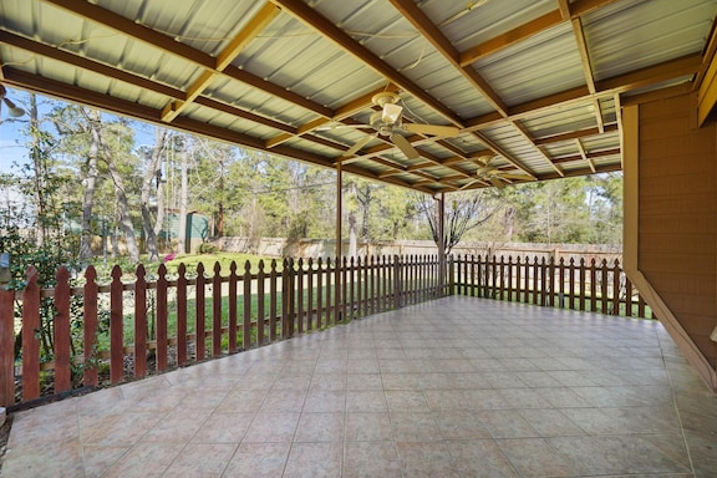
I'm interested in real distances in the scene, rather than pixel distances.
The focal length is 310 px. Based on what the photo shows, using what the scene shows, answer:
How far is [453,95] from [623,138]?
1749 millimetres

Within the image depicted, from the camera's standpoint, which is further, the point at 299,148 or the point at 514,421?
the point at 299,148

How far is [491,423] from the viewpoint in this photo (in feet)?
6.97

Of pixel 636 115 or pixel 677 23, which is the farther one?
pixel 636 115

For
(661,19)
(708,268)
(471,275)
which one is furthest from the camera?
(471,275)

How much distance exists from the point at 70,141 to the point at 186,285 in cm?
943

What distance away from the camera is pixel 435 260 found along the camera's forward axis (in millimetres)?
7133

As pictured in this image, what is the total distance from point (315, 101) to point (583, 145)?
417 cm

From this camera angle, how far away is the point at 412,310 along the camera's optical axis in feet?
18.9

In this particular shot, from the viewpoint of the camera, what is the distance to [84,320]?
2.60 meters

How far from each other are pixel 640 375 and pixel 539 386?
113 centimetres

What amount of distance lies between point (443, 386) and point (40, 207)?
4.05 meters

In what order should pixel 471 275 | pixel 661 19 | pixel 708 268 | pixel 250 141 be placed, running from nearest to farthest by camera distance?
1. pixel 661 19
2. pixel 708 268
3. pixel 250 141
4. pixel 471 275

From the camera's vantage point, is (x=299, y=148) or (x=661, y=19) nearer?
(x=661, y=19)

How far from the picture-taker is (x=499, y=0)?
1.91 metres

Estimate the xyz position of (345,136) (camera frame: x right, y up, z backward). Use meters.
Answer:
(-0.18, 1.47, -4.40)

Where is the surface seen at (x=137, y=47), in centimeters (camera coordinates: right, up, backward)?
(-173, 150, -240)

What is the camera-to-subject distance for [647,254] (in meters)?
2.80

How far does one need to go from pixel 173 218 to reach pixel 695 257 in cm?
1931

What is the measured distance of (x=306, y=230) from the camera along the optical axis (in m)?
17.6

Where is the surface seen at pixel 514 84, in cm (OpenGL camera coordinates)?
(152, 151, -297)

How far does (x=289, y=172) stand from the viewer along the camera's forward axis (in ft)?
55.9

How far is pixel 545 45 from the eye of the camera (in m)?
2.37
